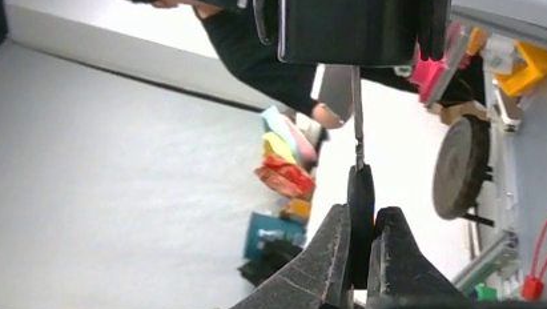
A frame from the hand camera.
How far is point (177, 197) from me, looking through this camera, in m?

3.327 metres

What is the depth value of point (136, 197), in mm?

3317 millimetres

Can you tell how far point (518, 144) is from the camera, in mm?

956 millimetres

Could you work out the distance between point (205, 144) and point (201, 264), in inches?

30.1 inches

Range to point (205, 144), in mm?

3551 millimetres

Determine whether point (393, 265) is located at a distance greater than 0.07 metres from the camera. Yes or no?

yes

